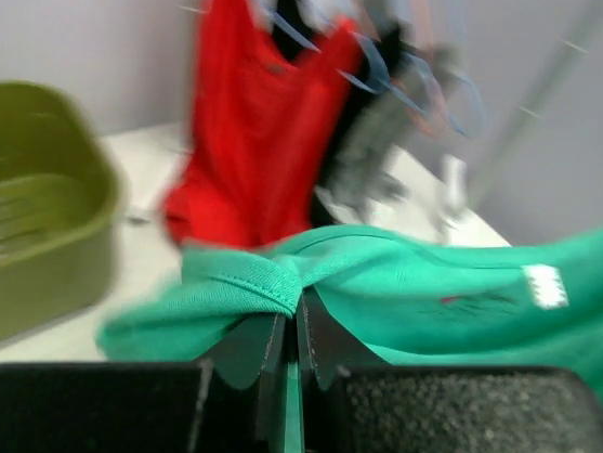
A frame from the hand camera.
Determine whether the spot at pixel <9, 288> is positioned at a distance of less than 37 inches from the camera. yes
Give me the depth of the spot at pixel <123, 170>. 27.4 inches
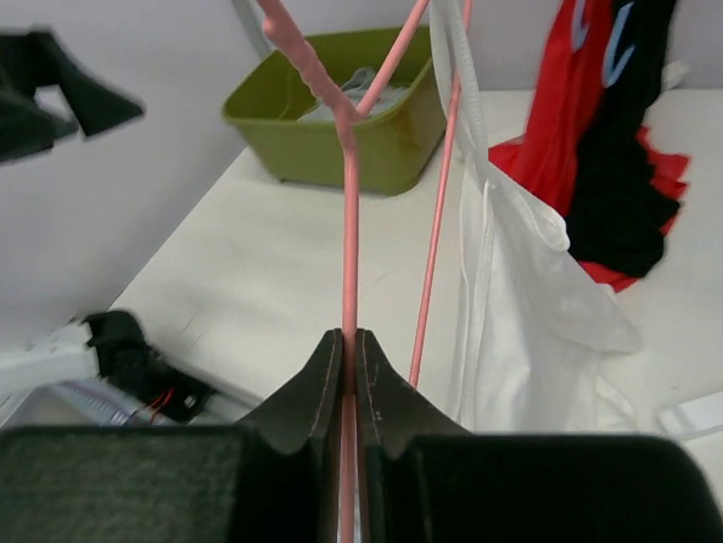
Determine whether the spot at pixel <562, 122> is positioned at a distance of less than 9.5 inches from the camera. no
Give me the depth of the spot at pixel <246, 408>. 25.0 inches
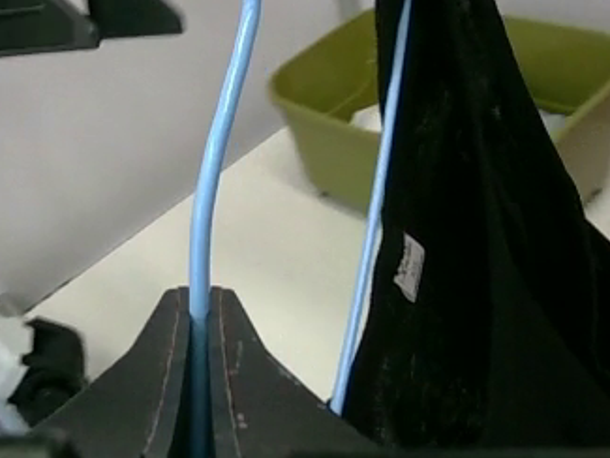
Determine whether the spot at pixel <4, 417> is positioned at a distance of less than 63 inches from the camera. yes
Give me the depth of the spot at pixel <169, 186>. 44.7 inches
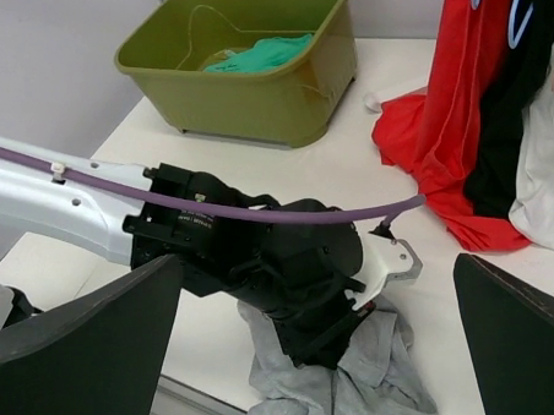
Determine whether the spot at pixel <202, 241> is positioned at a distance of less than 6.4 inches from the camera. no
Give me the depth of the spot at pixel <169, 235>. 13.4 inches
